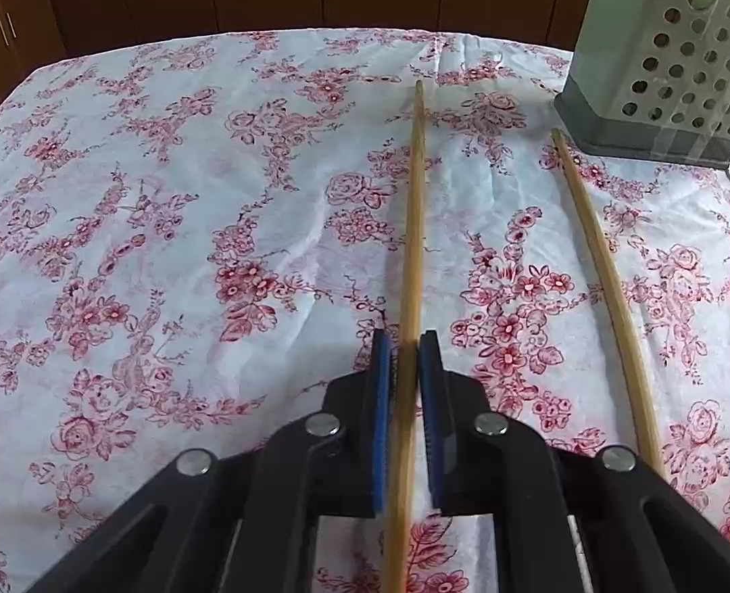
What is the distance between the camera and the spot at (418,422)?
Answer: 0.116 meters
Any idea how far the spot at (418,422) is from the spot at (97,67)?
Answer: 0.353 meters
Give me the range from the camera to the spot at (97,67).
Answer: 0.254 meters
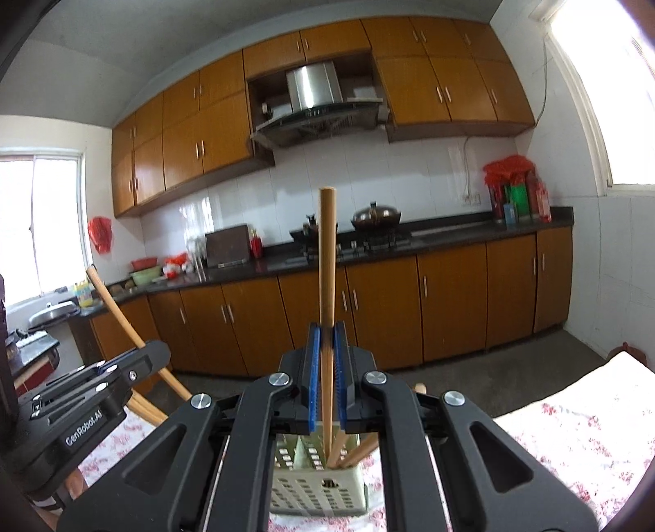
What is the distance between the camera and the spot at (476,210)?
Answer: 1.628 meters
Any idea how far the spot at (382,341) is from the spot at (405,296)?
Answer: 0.287 meters
Give me the range from the camera to the spot at (177,363).
Answer: 1.639 meters
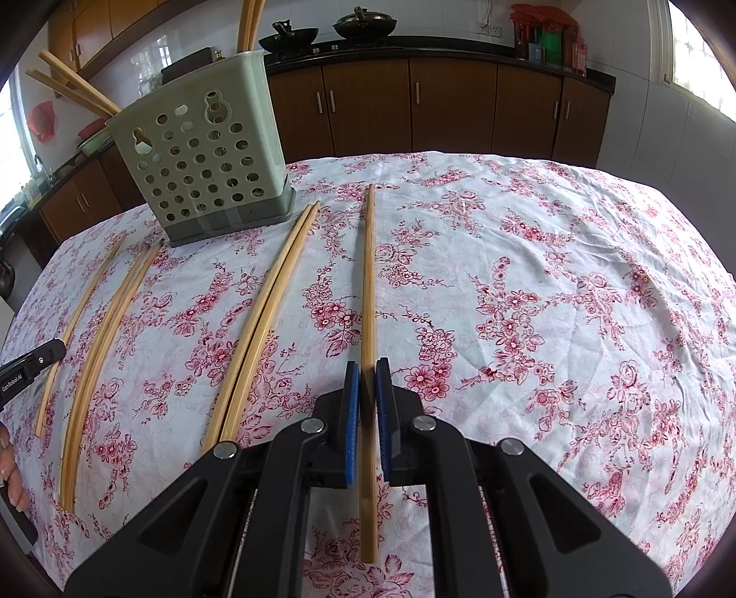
What is the distance between the camera and the spot at (330,83)?
Answer: 0.956 meters
Any idea how far the spot at (586,328) is from the spot at (434,380)?
Answer: 0.100 meters
Give me the range from the camera to the spot at (434,380).
Answer: 0.124 meters
